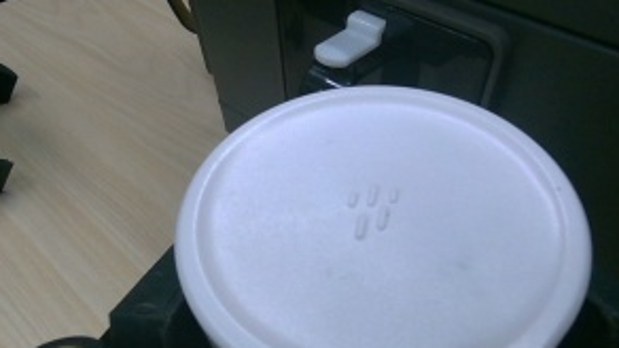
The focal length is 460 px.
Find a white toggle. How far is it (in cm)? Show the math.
Position in the image: (350, 45)
Edges: (325, 65), (378, 18)
Span in the image = √((378 - 325)² + (65 - 18)²) = 71 px
Physical span ≈ 2.0 cm
Distance from the camera = focal length · physical span / span in the image = 460 · 2.0 / 71 = 13.0 cm
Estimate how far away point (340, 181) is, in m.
0.08
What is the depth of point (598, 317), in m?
0.07
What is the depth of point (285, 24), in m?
0.17
